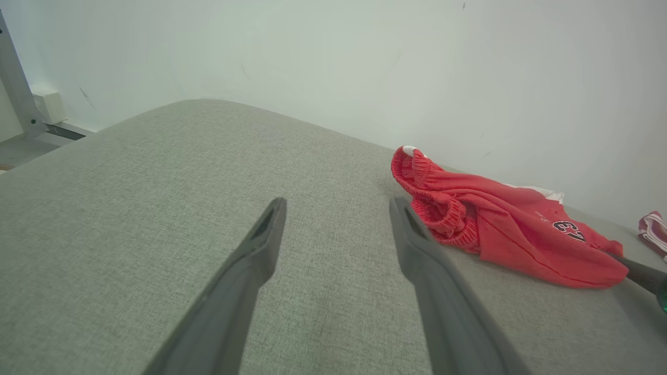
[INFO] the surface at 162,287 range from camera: 16.0 cm
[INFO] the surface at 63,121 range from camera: 71.0 cm
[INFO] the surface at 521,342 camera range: 18.2 cm
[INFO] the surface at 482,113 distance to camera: 54.3 cm
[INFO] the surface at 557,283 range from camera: 23.7 cm
